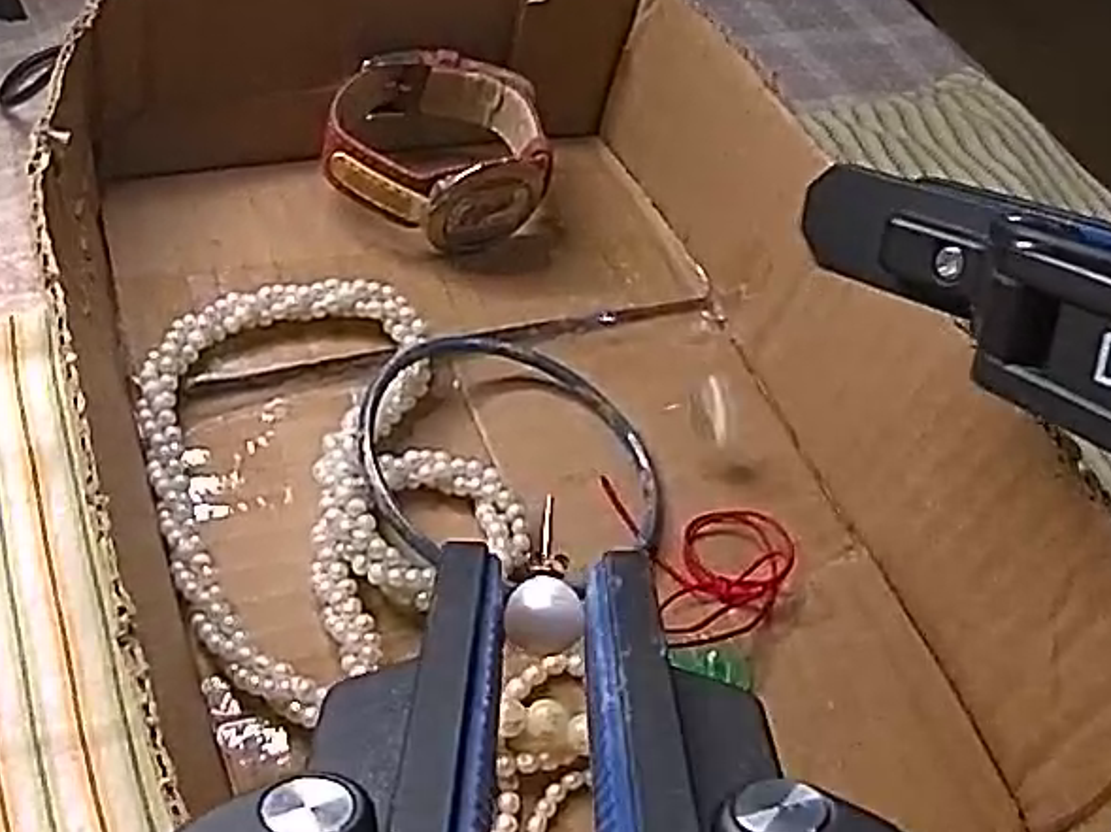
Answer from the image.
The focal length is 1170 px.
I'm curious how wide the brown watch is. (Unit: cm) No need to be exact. 6 cm
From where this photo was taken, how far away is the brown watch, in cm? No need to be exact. 29 cm
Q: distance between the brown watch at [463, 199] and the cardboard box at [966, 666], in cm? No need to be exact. 17 cm
